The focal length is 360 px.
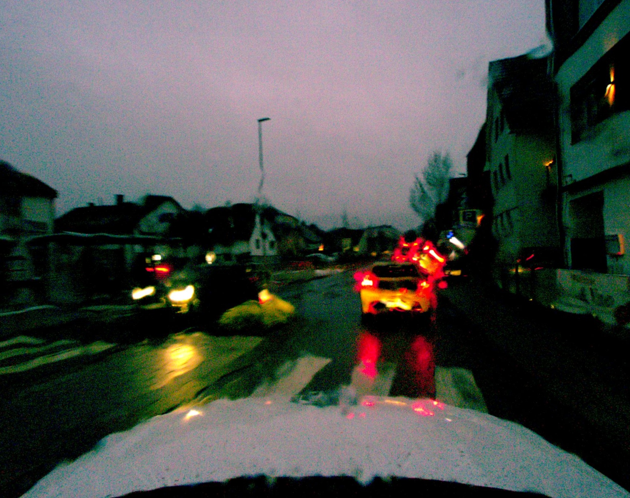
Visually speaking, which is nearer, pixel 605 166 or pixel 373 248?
pixel 605 166

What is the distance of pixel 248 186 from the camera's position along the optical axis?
8.51 metres

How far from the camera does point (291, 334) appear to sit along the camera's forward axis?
6943 millimetres

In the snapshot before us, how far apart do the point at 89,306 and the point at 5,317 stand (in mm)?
2026

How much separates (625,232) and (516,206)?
868 centimetres

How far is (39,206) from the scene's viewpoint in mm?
23435

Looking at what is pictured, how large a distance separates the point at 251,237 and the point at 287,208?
134ft

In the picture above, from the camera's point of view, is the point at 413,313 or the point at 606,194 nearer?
the point at 413,313

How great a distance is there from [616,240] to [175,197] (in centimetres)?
3520

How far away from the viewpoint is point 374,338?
25.3ft

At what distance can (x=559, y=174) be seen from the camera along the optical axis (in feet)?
38.4

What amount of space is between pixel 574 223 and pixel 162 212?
3313 centimetres

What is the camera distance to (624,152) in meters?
8.63

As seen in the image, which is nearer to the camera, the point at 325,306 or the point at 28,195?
the point at 325,306

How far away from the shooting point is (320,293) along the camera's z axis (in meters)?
14.3

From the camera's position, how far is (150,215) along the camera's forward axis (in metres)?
33.3

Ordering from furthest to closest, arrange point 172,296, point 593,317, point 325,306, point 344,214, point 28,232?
point 344,214 → point 28,232 → point 325,306 → point 172,296 → point 593,317

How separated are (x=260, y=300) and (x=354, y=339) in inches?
112

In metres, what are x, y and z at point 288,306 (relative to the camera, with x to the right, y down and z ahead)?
(-0.63, 1.33, 8.20)

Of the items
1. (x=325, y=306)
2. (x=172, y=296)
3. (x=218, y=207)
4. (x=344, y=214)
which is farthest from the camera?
(x=218, y=207)

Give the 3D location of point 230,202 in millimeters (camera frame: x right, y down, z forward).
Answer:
(-12685, -6677, 53098)

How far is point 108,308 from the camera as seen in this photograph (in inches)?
406

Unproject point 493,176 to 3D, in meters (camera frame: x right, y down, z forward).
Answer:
(11.60, -4.61, 23.45)
